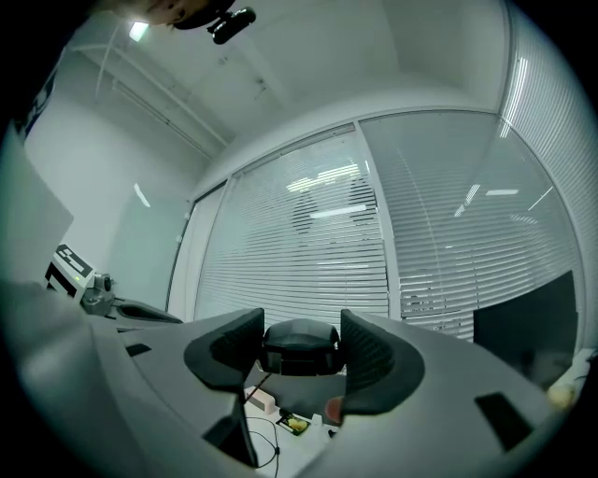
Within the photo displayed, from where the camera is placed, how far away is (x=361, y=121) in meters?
0.813

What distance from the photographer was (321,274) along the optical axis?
0.594 m

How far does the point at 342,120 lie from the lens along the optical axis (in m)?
0.883

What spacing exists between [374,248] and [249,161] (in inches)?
53.61

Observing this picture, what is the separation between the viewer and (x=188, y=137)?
1800 mm

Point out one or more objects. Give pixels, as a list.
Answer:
- dark computer mouse (299, 344)

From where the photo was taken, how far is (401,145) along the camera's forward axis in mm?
606

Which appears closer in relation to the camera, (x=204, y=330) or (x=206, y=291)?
(x=204, y=330)

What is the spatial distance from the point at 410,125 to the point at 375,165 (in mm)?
472

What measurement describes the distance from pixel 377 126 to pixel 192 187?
2.684m

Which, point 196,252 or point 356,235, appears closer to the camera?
point 356,235

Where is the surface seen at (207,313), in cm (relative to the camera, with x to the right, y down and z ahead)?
(-66.2, 53.1, 84.3)

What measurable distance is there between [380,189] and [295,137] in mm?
906

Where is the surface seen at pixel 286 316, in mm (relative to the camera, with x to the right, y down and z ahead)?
(-62, 350, 590)

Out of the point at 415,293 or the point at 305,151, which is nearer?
the point at 415,293

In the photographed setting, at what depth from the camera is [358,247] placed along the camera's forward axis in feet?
1.842

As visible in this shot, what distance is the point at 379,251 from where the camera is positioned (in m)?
0.511

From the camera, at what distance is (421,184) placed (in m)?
0.496
